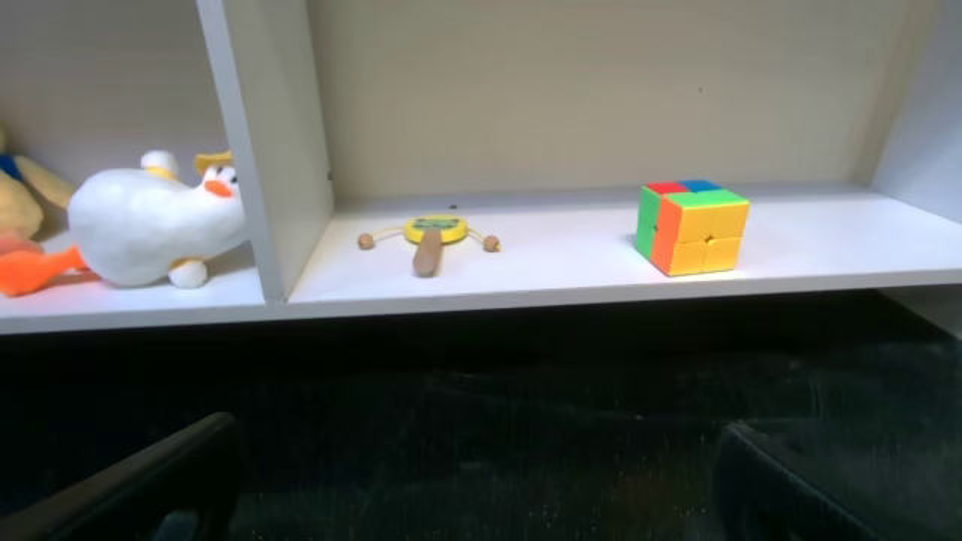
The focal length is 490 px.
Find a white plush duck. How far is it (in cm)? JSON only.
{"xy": [158, 224], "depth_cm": 30.4}
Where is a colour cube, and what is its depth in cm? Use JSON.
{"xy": [692, 226], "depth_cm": 31.0}
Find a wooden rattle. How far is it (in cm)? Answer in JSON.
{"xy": [429, 242], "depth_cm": 36.6}
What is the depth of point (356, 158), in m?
0.462
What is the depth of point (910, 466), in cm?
29.3
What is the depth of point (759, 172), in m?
0.505
